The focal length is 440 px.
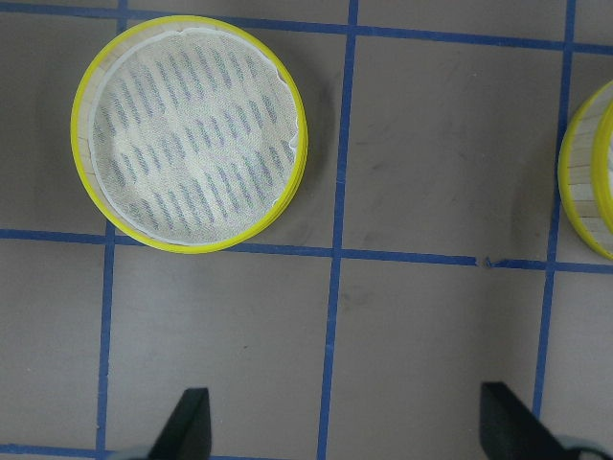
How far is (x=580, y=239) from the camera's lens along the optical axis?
0.490 meters

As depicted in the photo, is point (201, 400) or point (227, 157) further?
point (227, 157)

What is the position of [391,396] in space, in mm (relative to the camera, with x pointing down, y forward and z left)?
(189, 493, -88)

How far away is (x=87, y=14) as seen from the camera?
0.462 m

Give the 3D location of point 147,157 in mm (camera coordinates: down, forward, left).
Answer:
(-70, 447, 167)

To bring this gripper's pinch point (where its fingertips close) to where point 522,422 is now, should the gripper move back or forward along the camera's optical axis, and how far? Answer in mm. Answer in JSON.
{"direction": "back", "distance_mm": 41}

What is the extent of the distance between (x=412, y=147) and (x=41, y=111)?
0.396m

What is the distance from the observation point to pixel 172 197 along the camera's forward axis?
0.450 m

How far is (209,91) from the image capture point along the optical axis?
44.6 cm

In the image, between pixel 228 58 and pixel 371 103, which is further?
pixel 371 103

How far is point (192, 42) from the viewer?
1.423ft

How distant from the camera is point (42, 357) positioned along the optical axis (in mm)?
480

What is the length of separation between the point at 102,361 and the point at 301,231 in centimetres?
26.0

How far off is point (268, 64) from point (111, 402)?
15.60 inches

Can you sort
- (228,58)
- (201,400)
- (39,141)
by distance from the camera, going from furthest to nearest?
(39,141)
(228,58)
(201,400)

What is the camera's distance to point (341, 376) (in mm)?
490

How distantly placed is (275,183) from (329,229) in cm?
7.9

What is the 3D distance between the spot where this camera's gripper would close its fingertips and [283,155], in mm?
320

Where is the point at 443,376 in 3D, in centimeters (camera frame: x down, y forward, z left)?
(16.6, 49.4, -14.7)

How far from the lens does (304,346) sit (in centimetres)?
48.7

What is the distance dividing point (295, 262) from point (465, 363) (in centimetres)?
22.2

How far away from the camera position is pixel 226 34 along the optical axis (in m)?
0.419

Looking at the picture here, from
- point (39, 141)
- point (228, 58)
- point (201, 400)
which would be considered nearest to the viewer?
point (201, 400)

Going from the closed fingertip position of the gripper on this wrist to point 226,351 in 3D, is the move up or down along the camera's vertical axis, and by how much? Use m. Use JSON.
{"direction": "down", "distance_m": 0.076}

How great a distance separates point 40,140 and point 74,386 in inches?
10.57

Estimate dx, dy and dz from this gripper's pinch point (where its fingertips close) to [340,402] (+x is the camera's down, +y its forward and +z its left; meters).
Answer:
(0.134, 0.332, -0.020)
